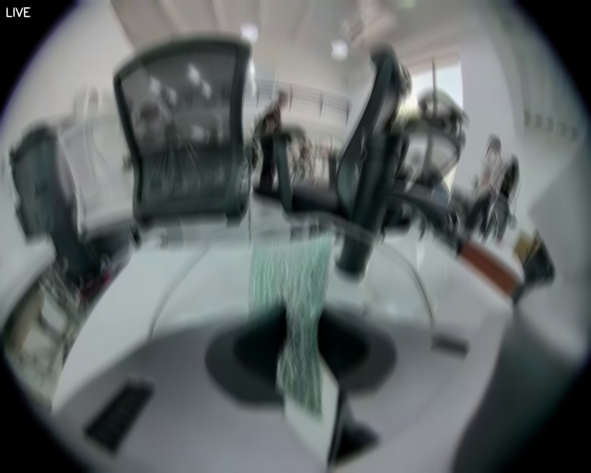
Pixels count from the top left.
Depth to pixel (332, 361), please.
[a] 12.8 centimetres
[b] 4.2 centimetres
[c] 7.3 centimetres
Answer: c
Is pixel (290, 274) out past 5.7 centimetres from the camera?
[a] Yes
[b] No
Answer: a
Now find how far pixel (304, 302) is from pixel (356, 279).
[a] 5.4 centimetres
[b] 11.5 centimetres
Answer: b
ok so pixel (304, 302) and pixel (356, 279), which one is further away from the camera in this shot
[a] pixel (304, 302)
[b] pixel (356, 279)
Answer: b
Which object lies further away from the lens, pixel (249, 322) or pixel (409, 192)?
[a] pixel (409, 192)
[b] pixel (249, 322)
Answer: a
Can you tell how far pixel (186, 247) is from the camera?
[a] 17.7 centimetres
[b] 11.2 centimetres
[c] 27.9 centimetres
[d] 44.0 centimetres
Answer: a
